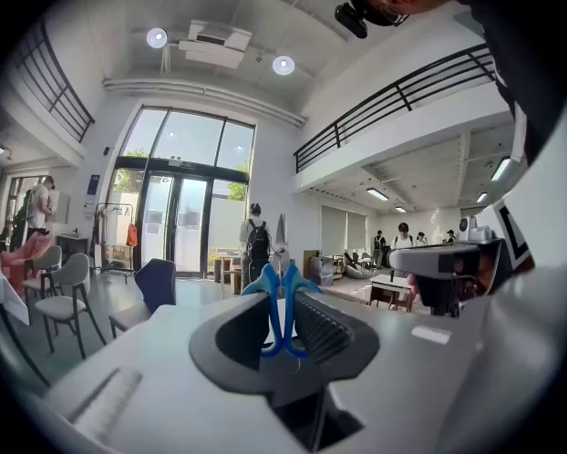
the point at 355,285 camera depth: 12.0 feet
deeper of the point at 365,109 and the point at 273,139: The point at 273,139
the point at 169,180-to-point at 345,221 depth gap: 9.4 feet
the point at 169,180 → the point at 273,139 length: 10.3 feet
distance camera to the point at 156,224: 8.0 feet
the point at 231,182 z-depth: 11.1 feet
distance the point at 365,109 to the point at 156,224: 16.9 feet
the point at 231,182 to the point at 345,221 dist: 15.0 feet
